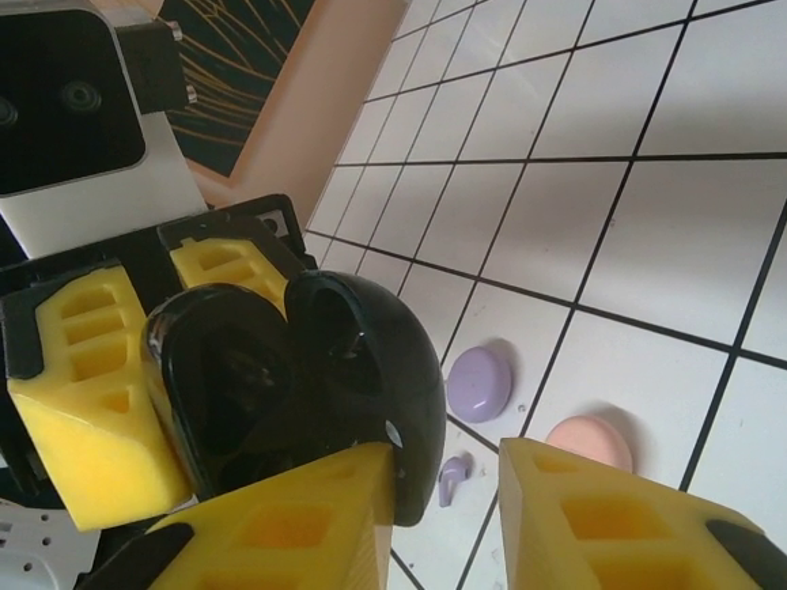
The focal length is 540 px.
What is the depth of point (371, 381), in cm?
8.5
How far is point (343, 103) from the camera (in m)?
0.812
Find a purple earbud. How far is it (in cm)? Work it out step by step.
Location: (454, 473)
Edges: (439, 495), (465, 458)
Apparent size = √((465 − 439)² + (495 − 458)²) = 45 px
Real size ≈ 2.9 cm
Depth = focal length × real size / apparent size = 540 × 2.9 / 45 = 34.8 cm
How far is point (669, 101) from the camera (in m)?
0.331
